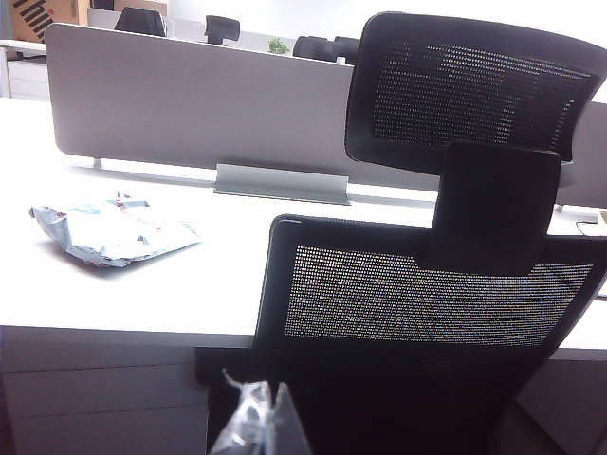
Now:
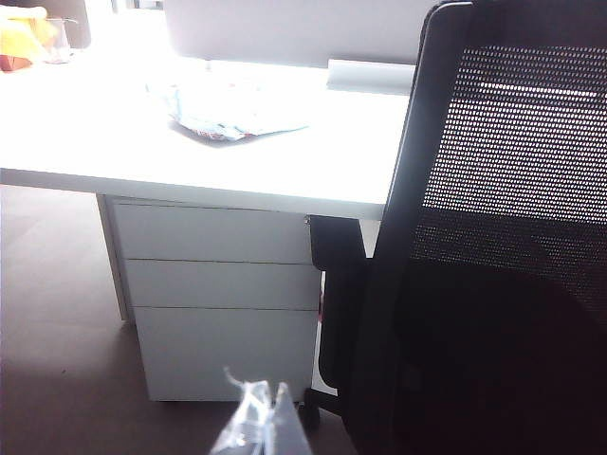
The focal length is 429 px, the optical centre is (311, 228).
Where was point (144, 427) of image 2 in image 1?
out of view
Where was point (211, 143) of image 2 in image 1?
[97, 270]
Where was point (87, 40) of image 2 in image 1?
out of view
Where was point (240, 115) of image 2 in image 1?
[127, 242]
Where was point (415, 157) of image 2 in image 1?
[273, 313]
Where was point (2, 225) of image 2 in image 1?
out of view
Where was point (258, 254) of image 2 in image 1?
[148, 358]
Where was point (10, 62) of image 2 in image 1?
out of view
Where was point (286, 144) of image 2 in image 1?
[173, 267]
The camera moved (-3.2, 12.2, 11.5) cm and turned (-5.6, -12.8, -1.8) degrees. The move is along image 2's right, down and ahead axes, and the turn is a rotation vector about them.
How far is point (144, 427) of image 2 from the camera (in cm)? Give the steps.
In image 1: out of view, so can't triangulate
Depth ≈ 108.0 cm
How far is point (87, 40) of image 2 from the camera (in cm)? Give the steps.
In image 1: out of view, so can't triangulate
Depth ≈ 117.9 cm
